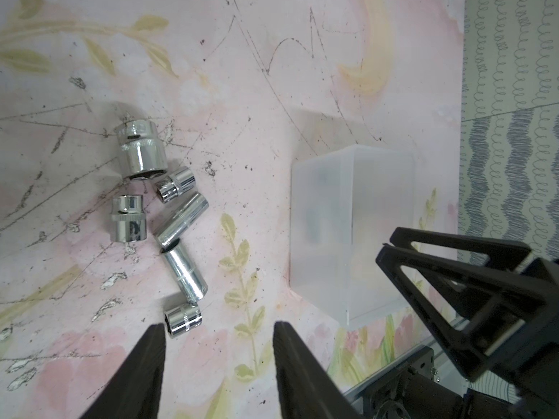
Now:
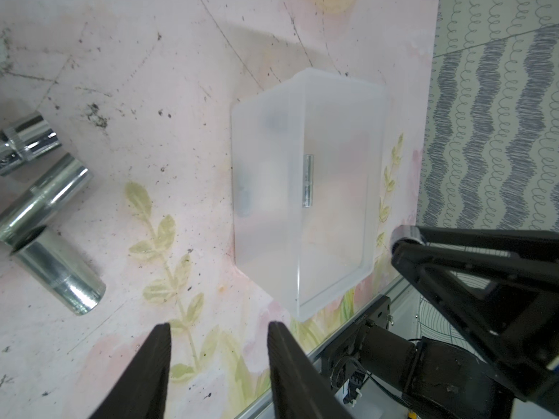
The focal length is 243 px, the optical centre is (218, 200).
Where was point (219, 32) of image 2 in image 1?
[286, 114]
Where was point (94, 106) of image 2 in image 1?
[209, 163]
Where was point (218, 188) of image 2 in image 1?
[280, 223]
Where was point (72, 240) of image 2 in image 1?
[188, 250]
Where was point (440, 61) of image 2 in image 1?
[469, 125]
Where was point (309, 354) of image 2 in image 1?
[351, 389]
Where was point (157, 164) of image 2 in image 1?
[241, 202]
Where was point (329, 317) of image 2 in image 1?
[369, 356]
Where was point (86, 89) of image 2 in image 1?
[206, 152]
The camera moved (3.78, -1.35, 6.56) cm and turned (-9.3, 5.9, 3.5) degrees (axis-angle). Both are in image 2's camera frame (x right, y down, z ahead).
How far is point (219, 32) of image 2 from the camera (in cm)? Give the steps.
Same point in image 1: (286, 114)
Lens distortion: small, but non-square pixels can throw off triangulation
Estimated depth ~ 17.7 cm
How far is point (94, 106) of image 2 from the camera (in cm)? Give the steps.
Same point in image 1: (209, 163)
Lens distortion: small, but non-square pixels can throw off triangulation
Estimated depth ~ 13.7 cm
